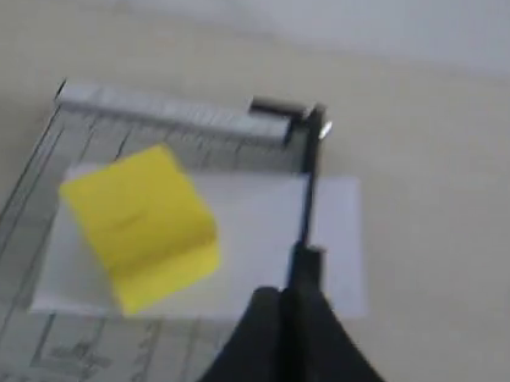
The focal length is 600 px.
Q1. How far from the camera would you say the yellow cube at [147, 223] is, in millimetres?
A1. 308mm

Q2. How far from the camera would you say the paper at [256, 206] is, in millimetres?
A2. 387mm

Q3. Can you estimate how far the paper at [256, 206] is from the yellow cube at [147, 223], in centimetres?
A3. 9cm

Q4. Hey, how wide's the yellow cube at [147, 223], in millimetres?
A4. 59mm

